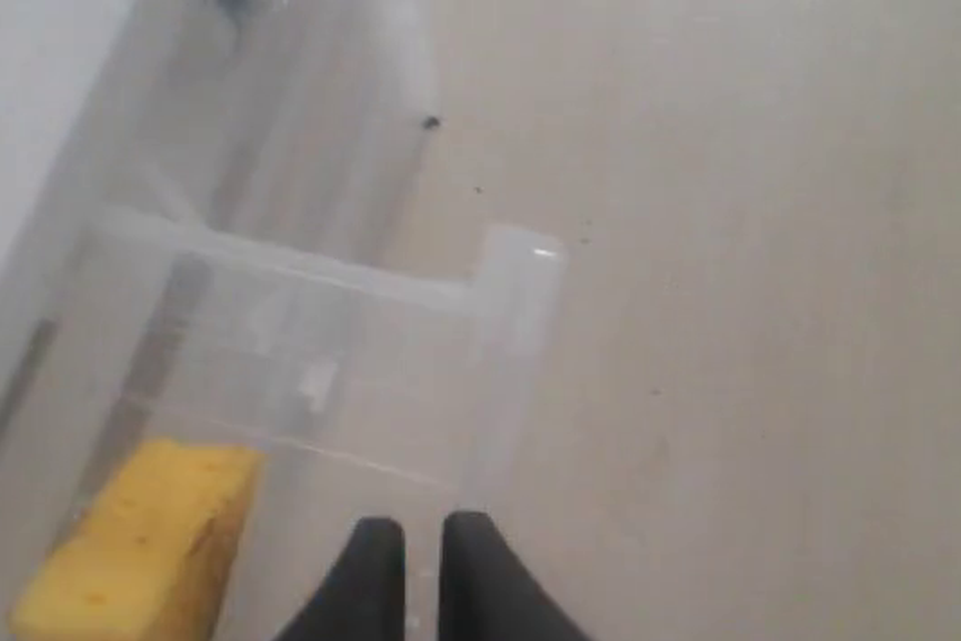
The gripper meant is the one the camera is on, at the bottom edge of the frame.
How far are the tips of the gripper jaws from the yellow sponge at <117, 613>?
a: 58 millimetres b: 107 millimetres c: 359 millimetres d: 196 millimetres
b
